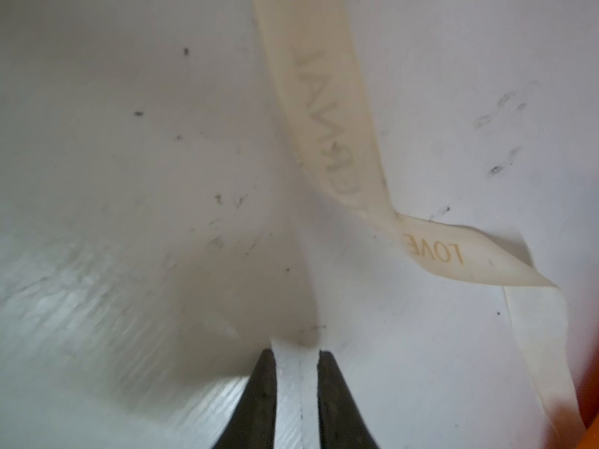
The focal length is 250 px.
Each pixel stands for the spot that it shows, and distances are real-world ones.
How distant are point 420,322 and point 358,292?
0.042 m

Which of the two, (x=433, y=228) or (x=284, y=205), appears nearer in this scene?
(x=284, y=205)

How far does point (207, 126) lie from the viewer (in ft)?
0.245

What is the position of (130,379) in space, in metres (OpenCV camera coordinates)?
(-0.054, 0.047, 0.080)

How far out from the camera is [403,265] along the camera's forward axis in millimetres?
113

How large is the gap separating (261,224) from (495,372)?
0.571 ft

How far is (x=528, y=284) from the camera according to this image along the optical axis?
0.152m

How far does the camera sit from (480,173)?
0.119 meters

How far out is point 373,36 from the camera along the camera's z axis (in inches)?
3.47

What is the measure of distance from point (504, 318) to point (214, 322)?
164 millimetres

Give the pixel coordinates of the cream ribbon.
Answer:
(327,117)

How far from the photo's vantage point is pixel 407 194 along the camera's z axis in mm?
106

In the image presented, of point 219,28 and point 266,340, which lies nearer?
point 219,28

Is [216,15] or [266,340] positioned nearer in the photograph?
[216,15]

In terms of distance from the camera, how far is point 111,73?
2.54 inches

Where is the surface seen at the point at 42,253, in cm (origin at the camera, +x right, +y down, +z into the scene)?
(-6.8, 0.7, 6.6)

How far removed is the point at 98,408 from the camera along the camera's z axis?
3.07 inches

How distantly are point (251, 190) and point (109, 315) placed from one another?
55mm
